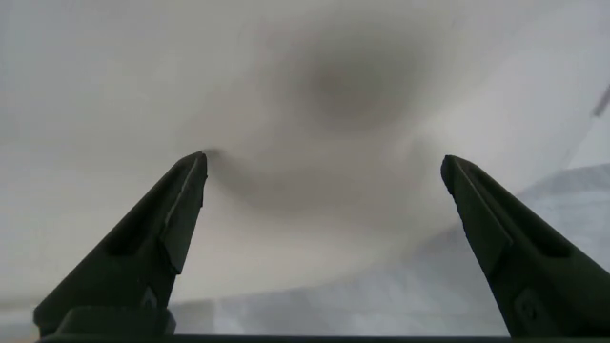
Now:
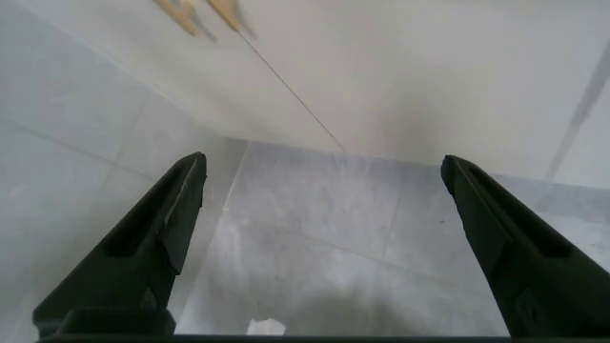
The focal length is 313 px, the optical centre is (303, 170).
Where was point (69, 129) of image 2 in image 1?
out of view
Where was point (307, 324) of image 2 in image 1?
out of view
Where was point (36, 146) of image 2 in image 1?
out of view
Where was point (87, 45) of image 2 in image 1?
out of view
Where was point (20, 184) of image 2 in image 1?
out of view
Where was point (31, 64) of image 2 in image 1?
out of view
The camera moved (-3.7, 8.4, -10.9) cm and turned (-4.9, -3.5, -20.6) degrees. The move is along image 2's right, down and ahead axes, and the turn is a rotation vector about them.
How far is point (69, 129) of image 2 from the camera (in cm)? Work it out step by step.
Match in image 1: out of view, so can't triangulate
Estimated depth ≈ 63.8 cm
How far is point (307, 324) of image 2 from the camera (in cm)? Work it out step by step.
Match in image 1: out of view, so can't triangulate
Estimated depth ≈ 78.8 cm
